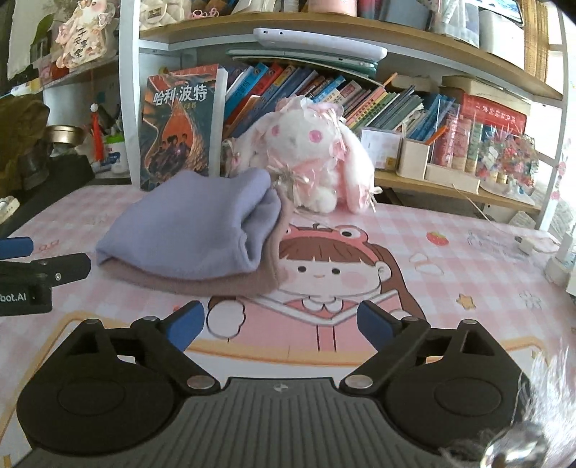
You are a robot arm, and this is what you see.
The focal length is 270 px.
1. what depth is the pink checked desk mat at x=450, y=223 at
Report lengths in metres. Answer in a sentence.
From where the picture was taken, the pink checked desk mat at x=450, y=223 is about 0.407 metres away.
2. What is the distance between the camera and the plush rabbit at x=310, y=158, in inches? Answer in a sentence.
Relative to the camera, the plush rabbit at x=310, y=158 sits at a depth of 14.7 inches.
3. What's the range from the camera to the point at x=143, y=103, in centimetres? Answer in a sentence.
In this image, the depth of the point at x=143, y=103 is roughly 43.8 centimetres.
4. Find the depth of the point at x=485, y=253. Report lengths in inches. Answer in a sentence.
Seen from the camera, the point at x=485, y=253 lies at a depth of 13.0 inches.
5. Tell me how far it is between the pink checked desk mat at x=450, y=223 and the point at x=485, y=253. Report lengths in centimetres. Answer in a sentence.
Measured point to point, the pink checked desk mat at x=450, y=223 and the point at x=485, y=253 are 9.4 centimetres apart.
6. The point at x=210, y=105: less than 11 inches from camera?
no
